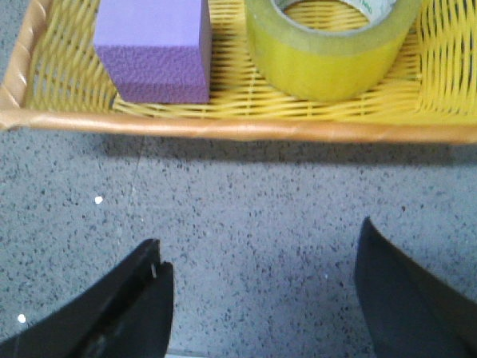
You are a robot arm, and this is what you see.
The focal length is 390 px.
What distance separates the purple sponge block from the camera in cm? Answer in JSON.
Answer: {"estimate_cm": 22.3}
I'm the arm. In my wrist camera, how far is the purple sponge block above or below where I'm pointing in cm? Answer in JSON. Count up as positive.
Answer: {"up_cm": 6.2}
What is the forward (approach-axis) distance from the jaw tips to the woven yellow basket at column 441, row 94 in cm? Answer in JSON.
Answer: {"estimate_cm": 15.3}
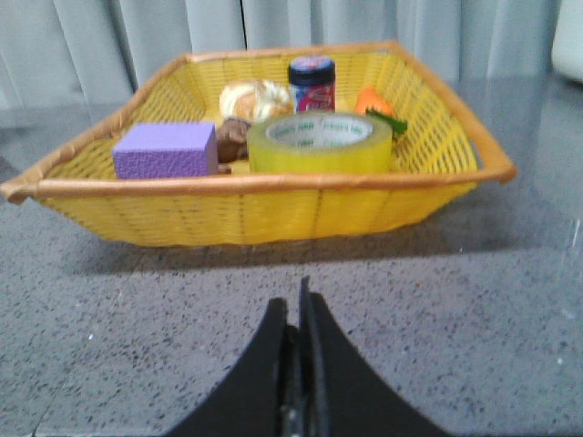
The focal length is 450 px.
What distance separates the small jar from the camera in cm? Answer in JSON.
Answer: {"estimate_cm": 43.2}
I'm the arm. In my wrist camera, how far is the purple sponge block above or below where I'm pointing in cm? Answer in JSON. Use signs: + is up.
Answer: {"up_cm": 0.3}
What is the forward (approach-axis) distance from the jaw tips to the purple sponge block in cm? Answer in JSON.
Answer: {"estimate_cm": 19.0}
